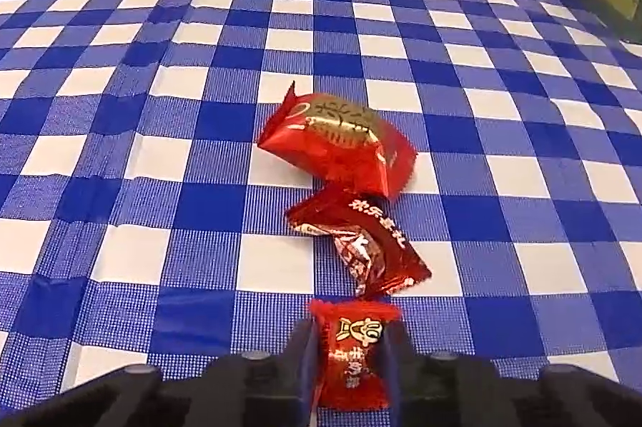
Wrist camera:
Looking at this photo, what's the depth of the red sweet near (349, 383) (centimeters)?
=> About 14.7 cm from the camera.
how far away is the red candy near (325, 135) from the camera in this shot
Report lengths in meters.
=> Approximately 0.210 m.
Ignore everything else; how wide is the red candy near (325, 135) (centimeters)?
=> 3.5 cm
